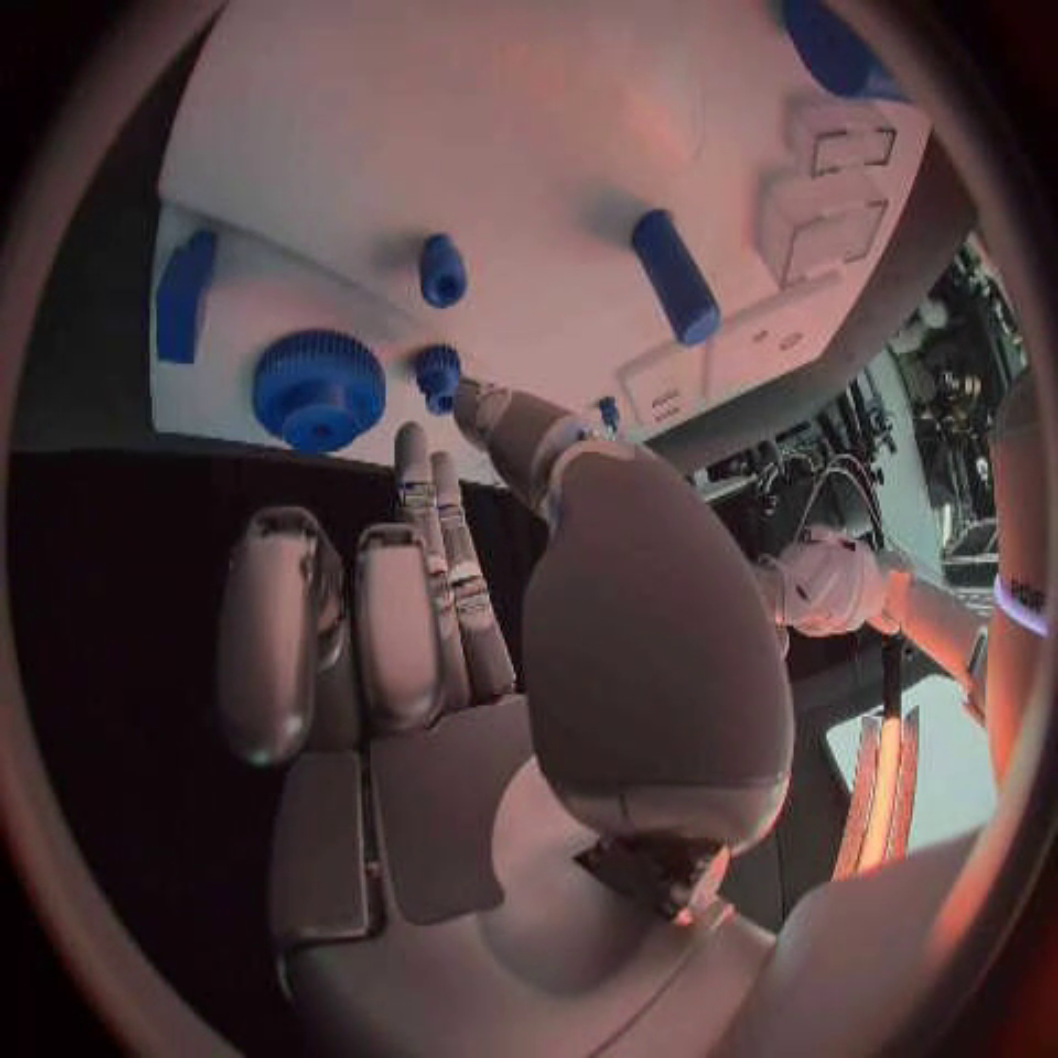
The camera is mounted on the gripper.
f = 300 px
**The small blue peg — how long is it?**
0.018 m

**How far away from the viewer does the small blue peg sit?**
0.067 m

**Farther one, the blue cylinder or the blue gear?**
the blue gear

